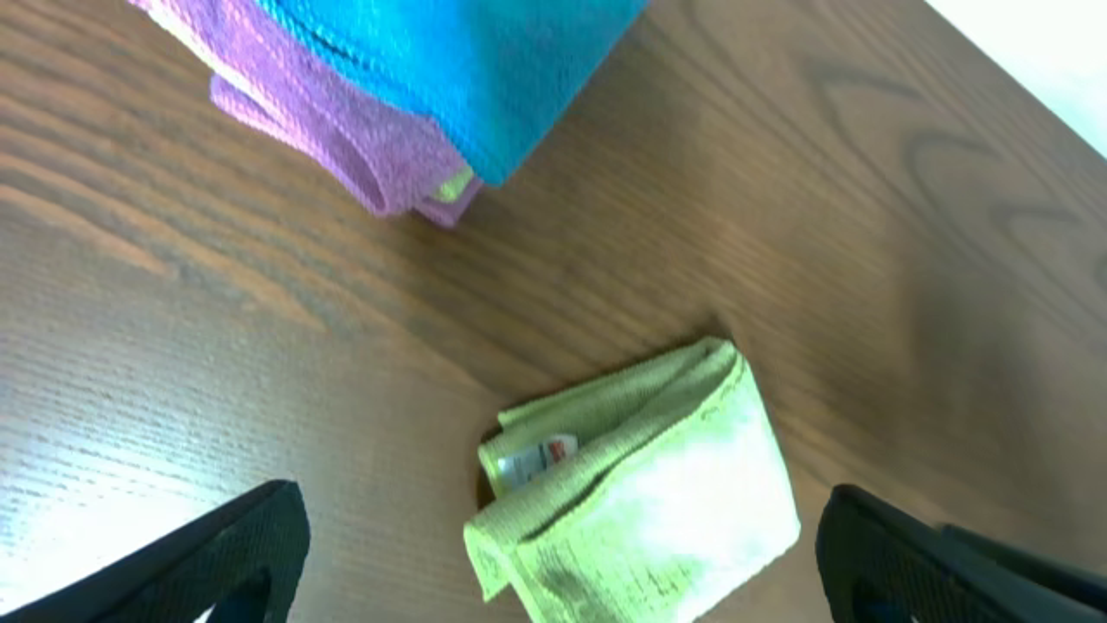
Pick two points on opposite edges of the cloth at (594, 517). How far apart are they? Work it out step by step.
Real size ≈ 15.8 cm
Edges: (471, 562), (777, 451)
Size in the image = sqrt((777 - 471)^2 + (562 - 451)^2) = 326 px
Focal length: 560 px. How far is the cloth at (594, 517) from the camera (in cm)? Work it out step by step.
Distance from the camera = focal length * real size / size in the image = 560 * 15.8 / 326 = 27.1 cm
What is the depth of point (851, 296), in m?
0.357
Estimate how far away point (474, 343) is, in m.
0.266
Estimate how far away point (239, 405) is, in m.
0.229
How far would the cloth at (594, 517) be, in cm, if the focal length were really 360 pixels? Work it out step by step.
Distance from the camera = focal length * real size / size in the image = 360 * 15.8 / 326 = 17.4 cm
